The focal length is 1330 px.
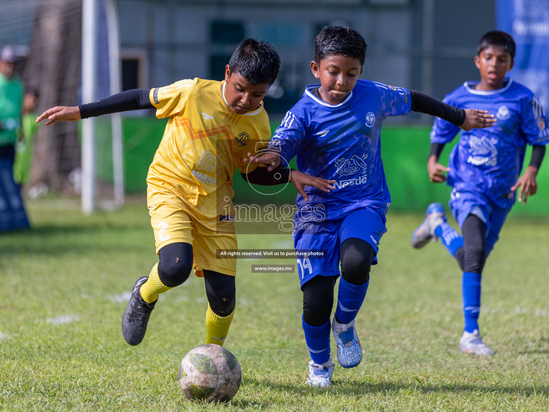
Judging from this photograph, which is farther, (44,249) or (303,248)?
(44,249)

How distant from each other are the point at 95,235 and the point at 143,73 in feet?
28.3

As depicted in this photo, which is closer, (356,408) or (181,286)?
(356,408)

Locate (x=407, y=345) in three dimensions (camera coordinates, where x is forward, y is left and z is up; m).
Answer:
(9.03, -0.90, -0.94)

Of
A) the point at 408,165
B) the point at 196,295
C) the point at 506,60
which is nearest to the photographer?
the point at 506,60

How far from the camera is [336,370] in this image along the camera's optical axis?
7.86 metres

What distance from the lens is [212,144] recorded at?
23.7 ft

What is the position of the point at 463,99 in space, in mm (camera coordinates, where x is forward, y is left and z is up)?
(9573, -1357, 762)

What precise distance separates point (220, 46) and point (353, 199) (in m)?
19.4

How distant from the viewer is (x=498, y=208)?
953 centimetres

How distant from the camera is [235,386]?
6375 millimetres

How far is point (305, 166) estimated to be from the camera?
23.9 feet

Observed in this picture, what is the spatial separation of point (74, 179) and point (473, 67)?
889 cm

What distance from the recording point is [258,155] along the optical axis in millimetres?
6699

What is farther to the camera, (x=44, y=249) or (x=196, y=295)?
(x=44, y=249)

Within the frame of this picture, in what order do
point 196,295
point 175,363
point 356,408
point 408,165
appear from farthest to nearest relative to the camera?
point 408,165
point 196,295
point 175,363
point 356,408

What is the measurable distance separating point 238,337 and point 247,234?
10.3m

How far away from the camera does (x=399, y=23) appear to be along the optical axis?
88.8ft

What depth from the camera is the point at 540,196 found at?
2373 centimetres

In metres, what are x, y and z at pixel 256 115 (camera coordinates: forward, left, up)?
(7.19, 0.10, 0.49)

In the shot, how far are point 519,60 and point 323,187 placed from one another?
1738 centimetres

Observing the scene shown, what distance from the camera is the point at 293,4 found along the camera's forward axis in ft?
87.4

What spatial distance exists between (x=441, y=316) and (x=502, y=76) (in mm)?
2209
